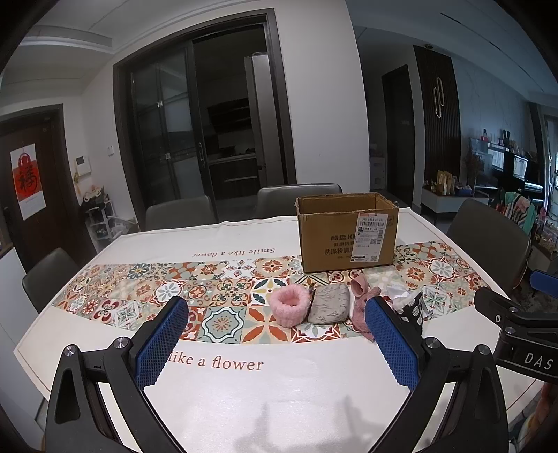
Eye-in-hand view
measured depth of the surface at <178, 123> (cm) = 149.9
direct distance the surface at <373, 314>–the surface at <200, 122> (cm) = 181.2
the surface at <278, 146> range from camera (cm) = 156.7
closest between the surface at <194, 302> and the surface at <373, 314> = surface at <373, 314>
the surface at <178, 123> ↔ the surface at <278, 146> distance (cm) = 89.2
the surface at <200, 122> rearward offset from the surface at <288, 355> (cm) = 116.0
